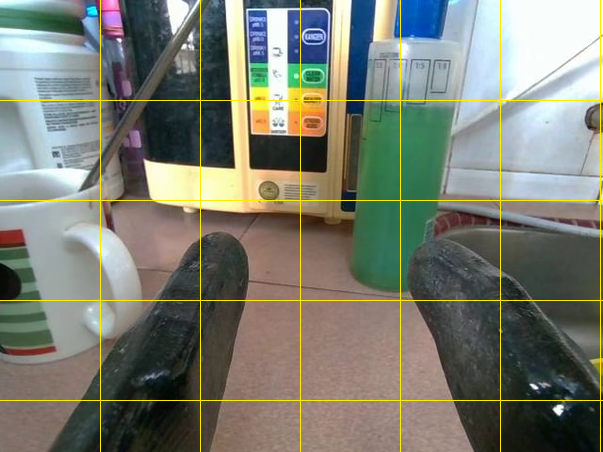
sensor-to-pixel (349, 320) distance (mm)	250
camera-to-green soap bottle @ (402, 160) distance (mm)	244
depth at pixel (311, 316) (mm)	253
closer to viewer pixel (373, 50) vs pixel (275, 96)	pixel (373, 50)
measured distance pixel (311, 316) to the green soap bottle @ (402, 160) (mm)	117
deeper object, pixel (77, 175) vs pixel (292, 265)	pixel (292, 265)
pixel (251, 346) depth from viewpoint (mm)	224
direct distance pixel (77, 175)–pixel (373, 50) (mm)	200
